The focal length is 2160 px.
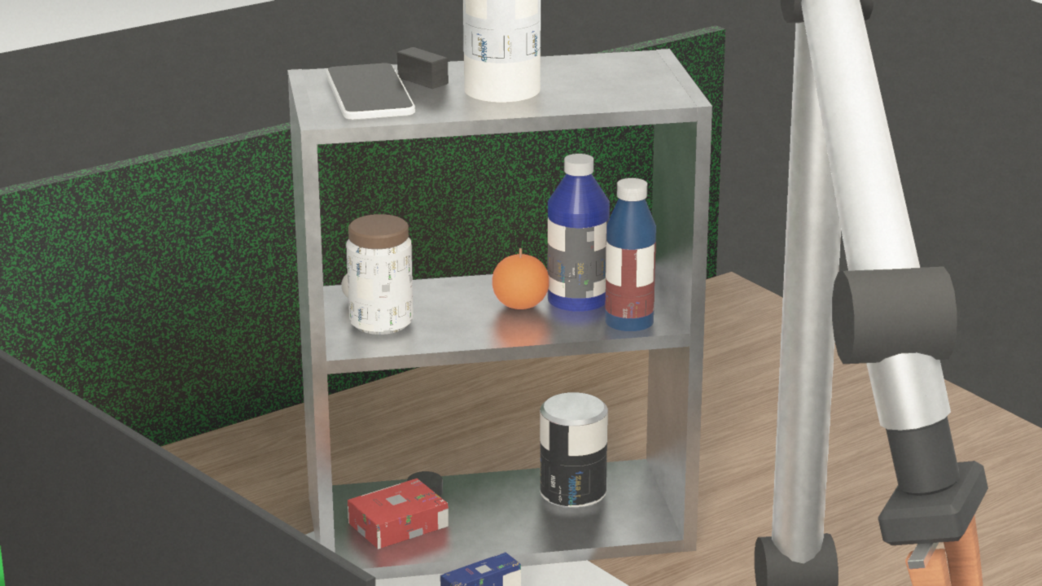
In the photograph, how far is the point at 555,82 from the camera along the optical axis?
218.5 centimetres

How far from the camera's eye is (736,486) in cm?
245.6

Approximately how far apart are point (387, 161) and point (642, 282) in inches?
21.95

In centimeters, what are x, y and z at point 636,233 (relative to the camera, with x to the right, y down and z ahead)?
(11.6, -6.0, 217.8)

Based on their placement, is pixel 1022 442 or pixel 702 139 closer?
pixel 702 139

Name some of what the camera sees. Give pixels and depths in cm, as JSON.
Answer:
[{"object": "bottle", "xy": [577, 238], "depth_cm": 223.3}, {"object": "phone", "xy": [369, 91], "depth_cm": 213.6}]

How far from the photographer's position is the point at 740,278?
2.985 m

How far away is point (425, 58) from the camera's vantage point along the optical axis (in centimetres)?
216.8

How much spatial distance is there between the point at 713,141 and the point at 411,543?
893mm

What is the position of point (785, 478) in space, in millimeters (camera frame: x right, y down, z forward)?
(238, 166, 1939)

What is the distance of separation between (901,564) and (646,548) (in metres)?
0.272

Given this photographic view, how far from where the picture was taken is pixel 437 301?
2.291m

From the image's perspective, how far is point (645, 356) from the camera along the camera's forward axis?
276.2cm

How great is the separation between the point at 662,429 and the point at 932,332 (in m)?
1.035

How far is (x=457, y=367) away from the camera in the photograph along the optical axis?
2.736m

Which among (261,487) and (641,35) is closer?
(261,487)

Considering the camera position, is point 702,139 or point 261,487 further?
point 261,487

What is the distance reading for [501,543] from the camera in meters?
2.313
